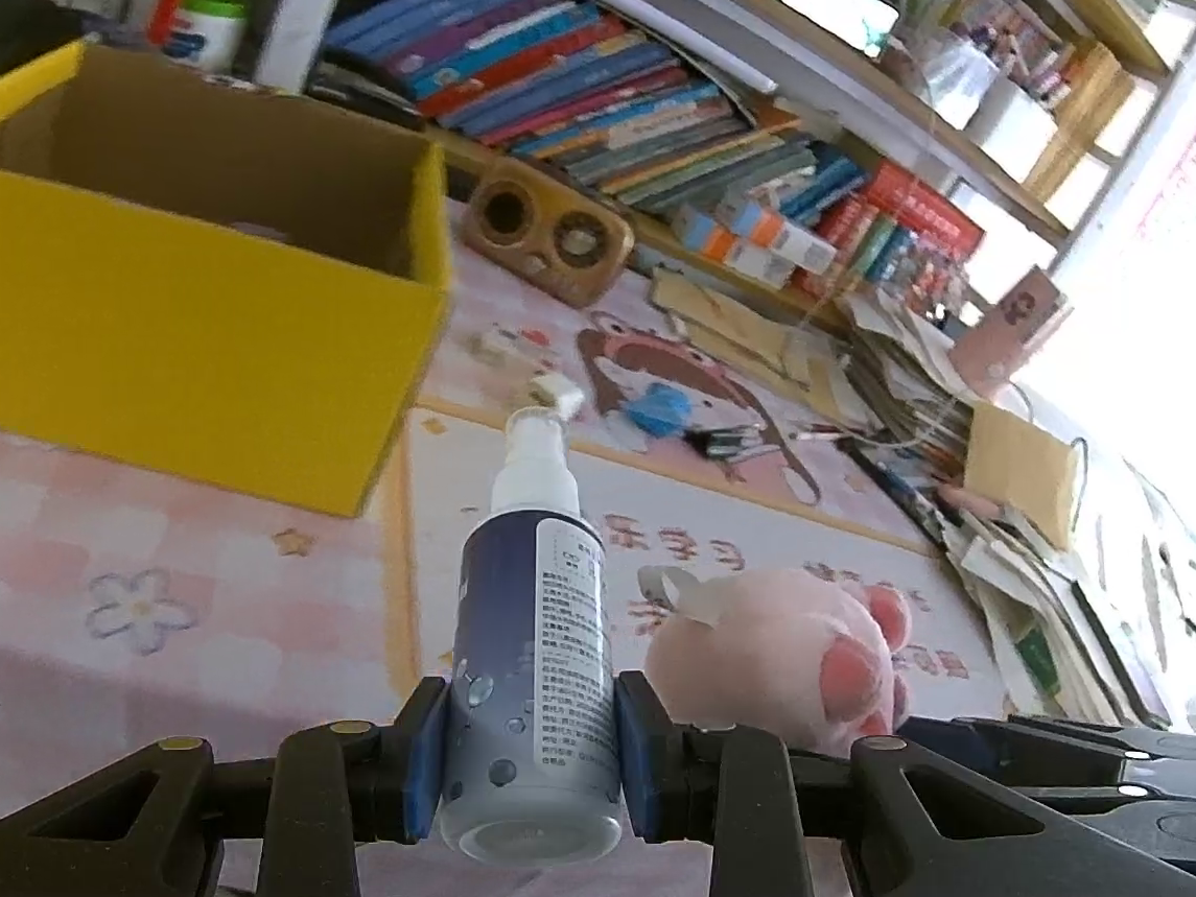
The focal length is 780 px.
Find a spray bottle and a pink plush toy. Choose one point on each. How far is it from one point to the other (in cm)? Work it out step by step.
Spray bottle: pixel (533, 728), depth: about 12.5 cm
Pink plush toy: pixel (782, 652), depth: about 17.6 cm
Gap across the image: about 5.8 cm
Depth gap = 17.6 - 12.5 = 5.1 cm
Total distance = sqrt(gap across the image^2 + depth gap^2) = sqrt(5.8^2 + 5.1^2) = 7.7 cm
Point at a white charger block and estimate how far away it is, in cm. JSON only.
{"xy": [1008, 124], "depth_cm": 69.5}
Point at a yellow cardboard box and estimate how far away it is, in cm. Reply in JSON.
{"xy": [68, 289], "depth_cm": 24.1}
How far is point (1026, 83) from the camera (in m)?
0.684
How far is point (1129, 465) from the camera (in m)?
1.415
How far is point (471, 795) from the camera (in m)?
0.117
